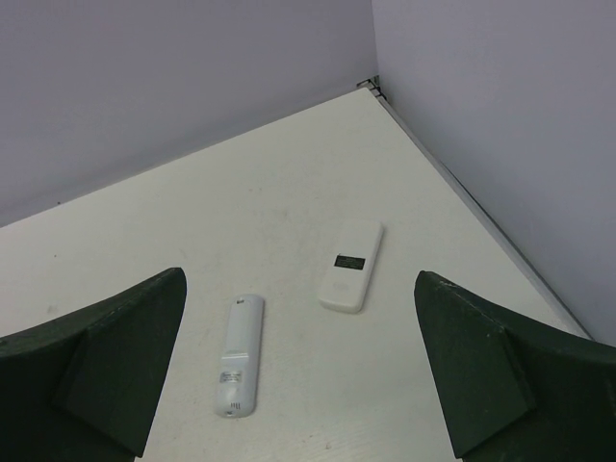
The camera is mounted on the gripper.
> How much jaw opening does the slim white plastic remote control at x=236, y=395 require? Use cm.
Around 4.1 centimetres across.
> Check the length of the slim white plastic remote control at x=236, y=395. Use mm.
It's 140 millimetres long.
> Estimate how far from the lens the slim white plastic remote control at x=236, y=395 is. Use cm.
Approximately 39.8 centimetres.
